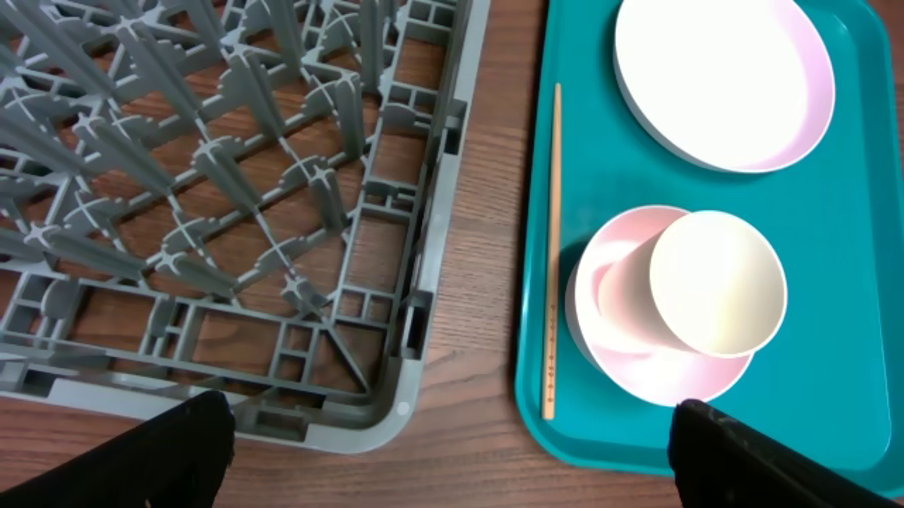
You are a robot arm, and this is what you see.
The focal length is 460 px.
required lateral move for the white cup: right
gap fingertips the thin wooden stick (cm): 21.9
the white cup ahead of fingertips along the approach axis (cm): 12.7
